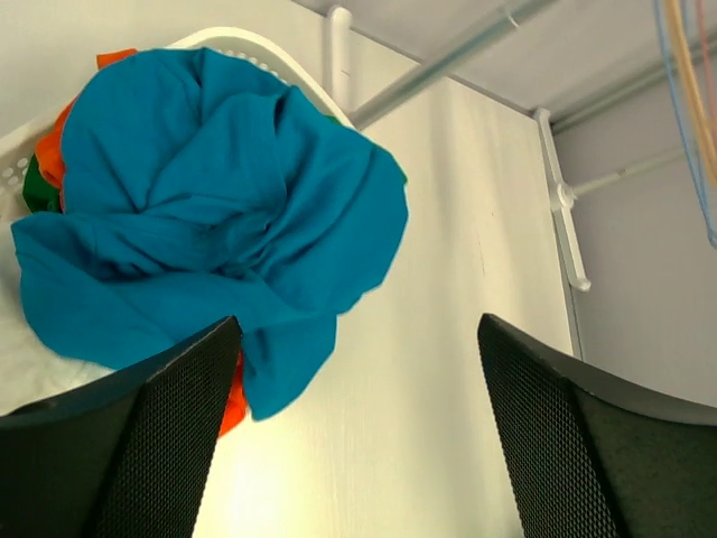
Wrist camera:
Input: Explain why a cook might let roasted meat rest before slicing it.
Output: Resting helps the meat keep more of its juices when it is cut.
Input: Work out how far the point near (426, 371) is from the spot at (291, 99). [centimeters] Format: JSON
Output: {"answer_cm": 37.0}
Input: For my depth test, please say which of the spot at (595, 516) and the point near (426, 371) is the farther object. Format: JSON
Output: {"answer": "point near (426, 371)"}
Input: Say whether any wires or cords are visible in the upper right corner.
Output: Yes, there are some.
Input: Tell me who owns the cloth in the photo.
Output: I can't tell who owns the cloth from a photo.
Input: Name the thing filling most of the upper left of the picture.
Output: A crumpled blue cloth
